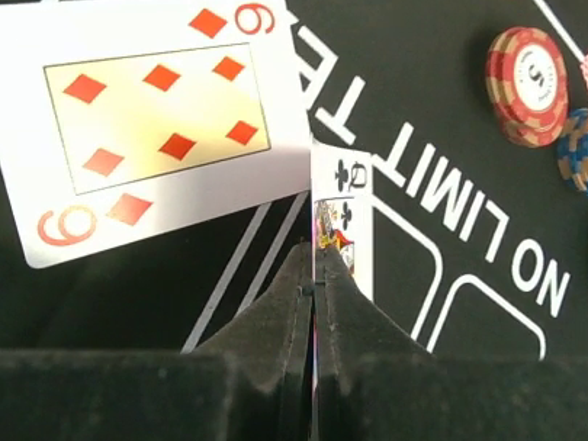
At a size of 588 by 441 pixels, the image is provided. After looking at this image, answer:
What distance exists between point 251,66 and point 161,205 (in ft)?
0.163

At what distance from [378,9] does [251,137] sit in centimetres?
6.9

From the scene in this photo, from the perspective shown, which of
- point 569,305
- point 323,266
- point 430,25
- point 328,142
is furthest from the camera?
point 569,305

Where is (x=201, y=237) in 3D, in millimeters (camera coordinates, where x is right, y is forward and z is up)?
(-26, 163, -5)

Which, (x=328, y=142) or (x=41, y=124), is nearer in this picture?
(x=41, y=124)

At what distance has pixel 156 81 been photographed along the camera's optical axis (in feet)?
0.505

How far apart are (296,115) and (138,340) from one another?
0.081 meters

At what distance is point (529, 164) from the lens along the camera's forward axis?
24.3cm

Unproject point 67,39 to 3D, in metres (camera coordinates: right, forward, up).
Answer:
(-0.056, 0.141, 0.045)

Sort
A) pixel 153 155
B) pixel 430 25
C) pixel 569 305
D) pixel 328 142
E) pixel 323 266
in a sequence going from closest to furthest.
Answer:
pixel 323 266, pixel 153 155, pixel 328 142, pixel 430 25, pixel 569 305

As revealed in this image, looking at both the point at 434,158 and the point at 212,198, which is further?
the point at 434,158

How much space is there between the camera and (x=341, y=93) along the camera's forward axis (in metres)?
0.187

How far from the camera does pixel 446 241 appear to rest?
21.7 centimetres

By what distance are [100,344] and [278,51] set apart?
0.320 ft

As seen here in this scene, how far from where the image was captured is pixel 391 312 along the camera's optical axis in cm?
20.4

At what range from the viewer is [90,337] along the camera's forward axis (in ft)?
0.487

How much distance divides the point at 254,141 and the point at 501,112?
0.344ft

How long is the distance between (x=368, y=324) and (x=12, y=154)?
9.6 centimetres

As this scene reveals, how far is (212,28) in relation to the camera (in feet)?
0.531

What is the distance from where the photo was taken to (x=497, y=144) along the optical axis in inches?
9.10

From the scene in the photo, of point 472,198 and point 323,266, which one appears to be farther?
point 472,198

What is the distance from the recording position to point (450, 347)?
0.221m

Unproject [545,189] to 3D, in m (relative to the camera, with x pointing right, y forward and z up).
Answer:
(0.113, 0.250, 0.014)
